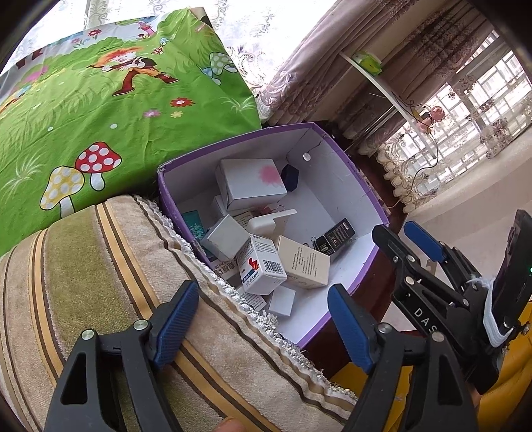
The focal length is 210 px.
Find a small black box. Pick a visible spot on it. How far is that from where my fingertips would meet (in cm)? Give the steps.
Where the fingertips would meet: at (261, 283), depth: about 13.1 cm
Small black box: at (336, 236), depth: about 36.0 cm
Ahead = object depth - fingertip depth = 36.0 - 13.1 = 22.9 cm
Right of the fingertips: about 13.6 cm
Down from the fingertips: about -2.3 cm
Distance = sqrt(ahead^2 + right^2 + down^2) = sqrt(22.9^2 + 13.6^2 + (-2.3)^2) = 26.7 cm
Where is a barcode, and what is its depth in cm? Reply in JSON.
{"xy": [272, 267], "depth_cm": 24.5}
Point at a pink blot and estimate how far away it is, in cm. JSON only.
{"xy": [270, 175], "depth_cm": 29.6}
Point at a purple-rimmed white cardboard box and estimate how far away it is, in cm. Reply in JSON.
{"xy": [364, 199], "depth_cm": 35.2}
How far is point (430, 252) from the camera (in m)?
0.156
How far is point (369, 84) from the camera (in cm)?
108.0
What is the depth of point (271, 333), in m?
0.124
